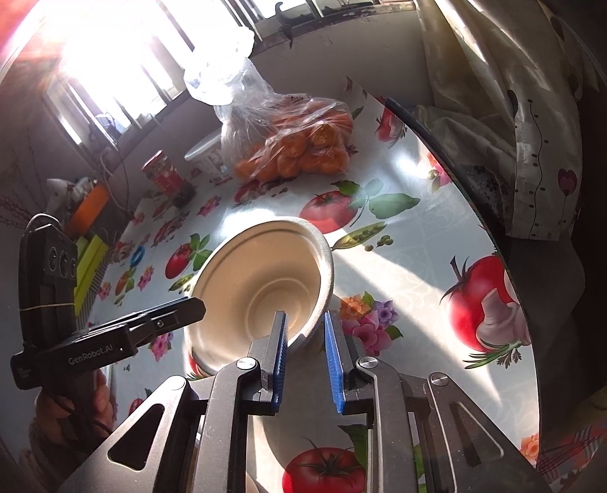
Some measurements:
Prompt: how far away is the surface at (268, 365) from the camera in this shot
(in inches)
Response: 3.1in

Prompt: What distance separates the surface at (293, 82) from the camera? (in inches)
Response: 16.1in

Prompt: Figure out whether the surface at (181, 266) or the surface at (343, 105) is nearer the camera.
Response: The surface at (343, 105)

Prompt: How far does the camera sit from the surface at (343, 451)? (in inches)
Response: 4.4in

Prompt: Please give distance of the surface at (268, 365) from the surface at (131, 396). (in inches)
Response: 11.9in

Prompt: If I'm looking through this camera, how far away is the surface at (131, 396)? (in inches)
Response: 8.4in

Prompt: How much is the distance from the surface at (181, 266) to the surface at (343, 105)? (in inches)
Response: 13.3in

